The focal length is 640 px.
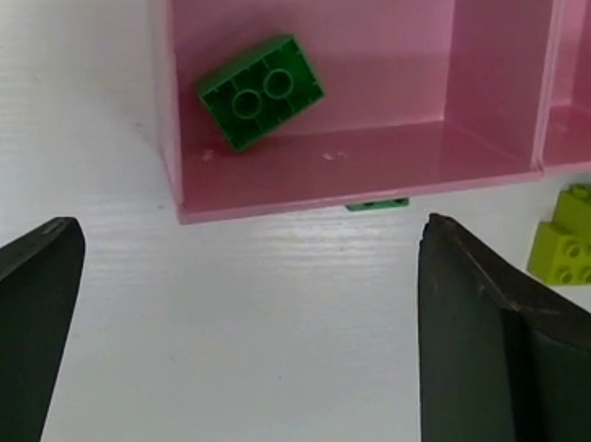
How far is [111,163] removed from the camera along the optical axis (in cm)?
28.6

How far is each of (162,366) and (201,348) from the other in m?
0.02

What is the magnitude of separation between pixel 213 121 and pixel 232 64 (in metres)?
0.03

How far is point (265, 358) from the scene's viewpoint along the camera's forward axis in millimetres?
356

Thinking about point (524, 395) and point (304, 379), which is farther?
point (304, 379)

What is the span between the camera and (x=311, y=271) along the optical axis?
0.34 meters

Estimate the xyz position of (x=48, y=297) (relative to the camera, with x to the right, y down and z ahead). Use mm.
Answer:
(-52, 16, 132)

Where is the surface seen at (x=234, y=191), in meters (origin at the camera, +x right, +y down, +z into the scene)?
(-0.024, -0.011, 0.244)

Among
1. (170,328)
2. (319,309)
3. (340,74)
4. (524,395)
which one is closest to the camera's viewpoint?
(524,395)

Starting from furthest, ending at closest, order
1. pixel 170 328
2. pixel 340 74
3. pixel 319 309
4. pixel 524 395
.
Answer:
pixel 319 309 > pixel 170 328 > pixel 340 74 > pixel 524 395

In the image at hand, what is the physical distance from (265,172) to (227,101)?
0.04m

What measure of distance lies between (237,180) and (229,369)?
5.39 inches

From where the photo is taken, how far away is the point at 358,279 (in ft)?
1.16

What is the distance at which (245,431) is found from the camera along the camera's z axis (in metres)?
0.37

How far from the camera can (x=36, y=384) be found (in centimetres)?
12.7

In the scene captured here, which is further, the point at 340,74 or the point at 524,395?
the point at 340,74

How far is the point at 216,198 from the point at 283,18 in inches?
3.71

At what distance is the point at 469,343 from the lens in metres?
0.10

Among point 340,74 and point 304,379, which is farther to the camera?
point 304,379

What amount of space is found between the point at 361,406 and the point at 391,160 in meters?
0.18

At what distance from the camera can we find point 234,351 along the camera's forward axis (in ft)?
1.14

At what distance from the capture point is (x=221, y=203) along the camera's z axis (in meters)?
0.23

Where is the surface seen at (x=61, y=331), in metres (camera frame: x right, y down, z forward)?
(-0.052, 0.024, 0.140)
